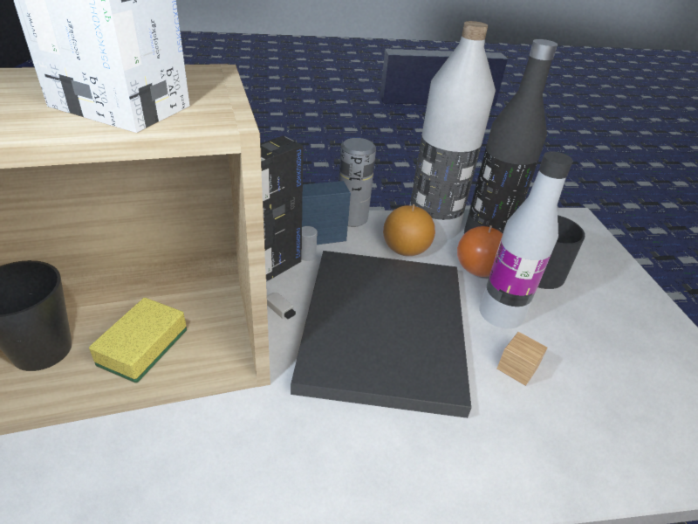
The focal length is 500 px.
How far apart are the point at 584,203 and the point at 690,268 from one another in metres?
0.597

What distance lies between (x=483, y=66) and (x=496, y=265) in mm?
261

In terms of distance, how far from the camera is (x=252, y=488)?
46.5 centimetres

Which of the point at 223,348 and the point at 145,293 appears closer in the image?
the point at 223,348

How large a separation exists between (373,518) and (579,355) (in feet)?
1.109

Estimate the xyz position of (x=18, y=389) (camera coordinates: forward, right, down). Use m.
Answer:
(0.513, -0.340, 0.131)

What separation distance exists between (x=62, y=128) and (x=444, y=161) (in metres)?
0.496

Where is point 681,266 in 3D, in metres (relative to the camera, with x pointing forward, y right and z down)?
(2.250, 1.503, 0.022)

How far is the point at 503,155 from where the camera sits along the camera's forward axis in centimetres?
69.3

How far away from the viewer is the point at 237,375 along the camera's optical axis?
546mm

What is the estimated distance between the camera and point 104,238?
562 mm

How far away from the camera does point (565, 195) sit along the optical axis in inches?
105.81

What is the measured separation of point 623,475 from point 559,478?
0.068 meters

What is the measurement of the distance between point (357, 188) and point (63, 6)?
19.07 inches

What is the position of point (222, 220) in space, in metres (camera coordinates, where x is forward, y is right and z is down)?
(0.591, -0.150, -0.049)

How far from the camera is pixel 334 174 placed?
2685 millimetres

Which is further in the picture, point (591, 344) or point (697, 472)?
point (591, 344)

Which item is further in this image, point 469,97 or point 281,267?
point 281,267

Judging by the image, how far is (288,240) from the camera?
26.86 inches

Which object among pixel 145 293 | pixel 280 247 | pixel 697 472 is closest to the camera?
pixel 697 472

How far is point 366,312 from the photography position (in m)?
0.629

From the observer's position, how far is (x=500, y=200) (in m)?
0.732

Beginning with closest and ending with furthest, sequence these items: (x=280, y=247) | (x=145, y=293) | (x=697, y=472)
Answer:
(x=697, y=472) → (x=145, y=293) → (x=280, y=247)
